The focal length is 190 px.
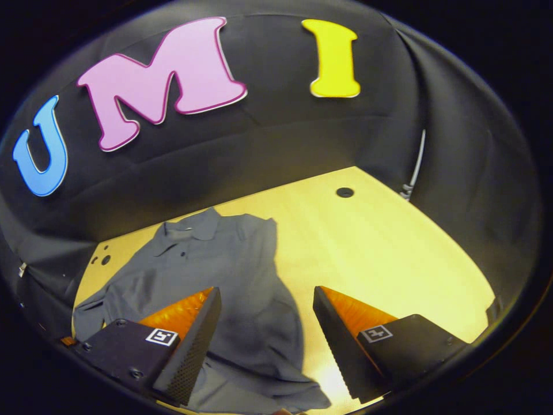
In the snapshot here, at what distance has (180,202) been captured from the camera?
0.498 metres

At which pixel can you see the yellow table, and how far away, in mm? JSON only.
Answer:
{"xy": [384, 248], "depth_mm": 326}

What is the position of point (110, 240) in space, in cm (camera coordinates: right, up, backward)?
(-63.6, -13.8, -48.5)

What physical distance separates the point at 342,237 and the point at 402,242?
0.466ft

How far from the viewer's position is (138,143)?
30.7 centimetres

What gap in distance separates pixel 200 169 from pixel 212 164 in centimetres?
3.6

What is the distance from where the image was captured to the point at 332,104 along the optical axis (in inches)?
15.66

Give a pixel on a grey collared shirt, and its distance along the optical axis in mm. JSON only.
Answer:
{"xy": [234, 271], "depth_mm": 345}

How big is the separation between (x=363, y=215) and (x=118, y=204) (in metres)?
0.687

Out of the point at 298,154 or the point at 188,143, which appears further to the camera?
the point at 298,154

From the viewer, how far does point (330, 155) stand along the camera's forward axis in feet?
1.788

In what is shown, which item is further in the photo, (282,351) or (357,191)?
(357,191)

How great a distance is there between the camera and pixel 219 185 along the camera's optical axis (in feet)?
1.657

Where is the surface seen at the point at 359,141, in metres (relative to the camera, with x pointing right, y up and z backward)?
(0.272, 0.244, -0.527)

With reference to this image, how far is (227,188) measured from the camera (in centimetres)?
52.4

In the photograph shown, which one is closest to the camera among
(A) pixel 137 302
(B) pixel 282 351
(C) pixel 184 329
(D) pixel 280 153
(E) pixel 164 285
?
(C) pixel 184 329

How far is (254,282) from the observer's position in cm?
29.2

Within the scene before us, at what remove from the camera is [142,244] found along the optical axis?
466mm

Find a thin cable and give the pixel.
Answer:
(417,167)

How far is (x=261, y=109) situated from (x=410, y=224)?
0.461m
